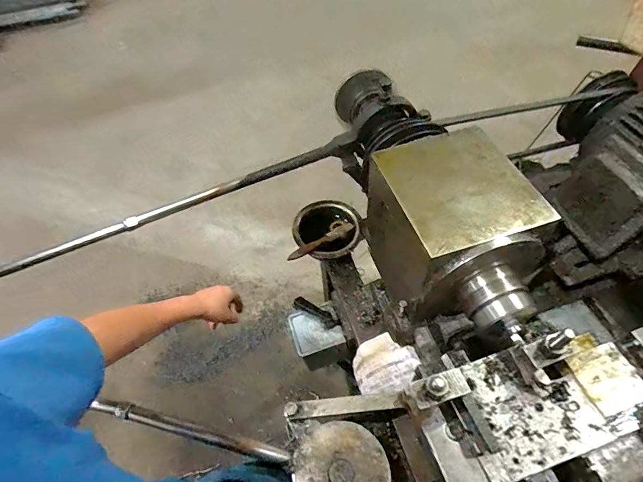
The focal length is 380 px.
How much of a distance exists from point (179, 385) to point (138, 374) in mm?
160

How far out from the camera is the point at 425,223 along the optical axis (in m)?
0.426

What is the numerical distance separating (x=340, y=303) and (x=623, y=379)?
43.1 cm

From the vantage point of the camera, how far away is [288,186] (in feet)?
5.348

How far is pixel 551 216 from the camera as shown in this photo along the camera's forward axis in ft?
1.343

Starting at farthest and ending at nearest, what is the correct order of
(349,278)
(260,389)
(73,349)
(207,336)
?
(207,336) → (260,389) → (349,278) → (73,349)

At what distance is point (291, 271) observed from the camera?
156.0 centimetres

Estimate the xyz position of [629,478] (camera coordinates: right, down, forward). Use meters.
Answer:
(0.324, 0.250, 0.397)

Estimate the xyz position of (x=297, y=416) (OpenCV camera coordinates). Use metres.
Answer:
(-0.027, 0.197, 0.424)

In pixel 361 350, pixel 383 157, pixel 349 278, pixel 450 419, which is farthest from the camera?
pixel 349 278

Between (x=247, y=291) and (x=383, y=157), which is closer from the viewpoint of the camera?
(x=383, y=157)

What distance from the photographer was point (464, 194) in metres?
0.435

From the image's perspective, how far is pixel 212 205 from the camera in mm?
1623

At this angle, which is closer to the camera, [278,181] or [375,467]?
[375,467]

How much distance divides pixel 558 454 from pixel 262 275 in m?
1.319

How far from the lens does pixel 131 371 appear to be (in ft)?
4.446

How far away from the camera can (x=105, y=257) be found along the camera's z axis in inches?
62.44

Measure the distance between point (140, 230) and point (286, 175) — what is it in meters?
0.669

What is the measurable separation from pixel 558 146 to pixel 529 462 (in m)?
0.559

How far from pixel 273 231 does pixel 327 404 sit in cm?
131.4

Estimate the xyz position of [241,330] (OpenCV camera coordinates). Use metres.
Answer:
(-0.310, 0.346, 1.458)

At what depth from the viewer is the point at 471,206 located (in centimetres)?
42.7

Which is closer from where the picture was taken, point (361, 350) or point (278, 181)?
point (361, 350)
